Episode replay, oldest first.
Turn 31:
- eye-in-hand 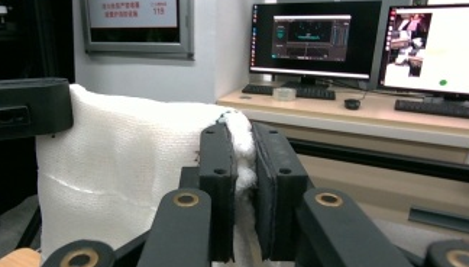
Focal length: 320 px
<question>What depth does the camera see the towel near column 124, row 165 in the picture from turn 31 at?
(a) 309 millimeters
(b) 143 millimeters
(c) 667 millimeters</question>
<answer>b</answer>
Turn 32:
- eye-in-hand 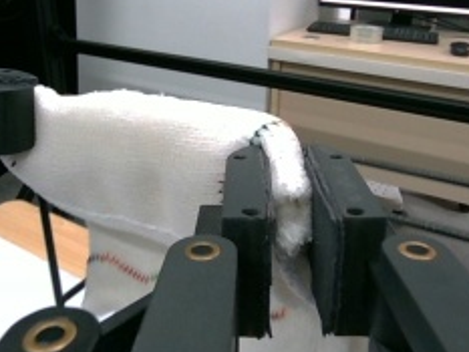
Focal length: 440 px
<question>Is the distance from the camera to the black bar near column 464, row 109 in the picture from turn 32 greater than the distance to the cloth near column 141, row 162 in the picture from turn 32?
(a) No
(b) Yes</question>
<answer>b</answer>
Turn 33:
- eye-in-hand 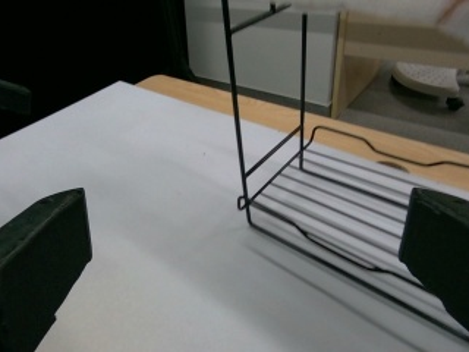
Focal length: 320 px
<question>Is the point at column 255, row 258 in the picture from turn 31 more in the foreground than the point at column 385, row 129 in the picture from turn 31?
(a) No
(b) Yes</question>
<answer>b</answer>
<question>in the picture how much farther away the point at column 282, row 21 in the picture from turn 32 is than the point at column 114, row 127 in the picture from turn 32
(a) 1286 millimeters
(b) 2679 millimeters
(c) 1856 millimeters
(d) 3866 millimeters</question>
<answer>a</answer>
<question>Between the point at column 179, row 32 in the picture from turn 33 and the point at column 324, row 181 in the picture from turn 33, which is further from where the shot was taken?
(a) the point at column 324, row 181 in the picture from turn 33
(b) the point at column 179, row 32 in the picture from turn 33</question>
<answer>b</answer>
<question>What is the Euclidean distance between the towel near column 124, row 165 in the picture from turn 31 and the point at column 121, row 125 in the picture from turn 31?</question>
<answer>19 millimeters</answer>
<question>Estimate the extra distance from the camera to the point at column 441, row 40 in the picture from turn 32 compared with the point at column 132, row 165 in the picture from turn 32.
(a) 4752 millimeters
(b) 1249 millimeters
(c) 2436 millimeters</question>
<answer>b</answer>
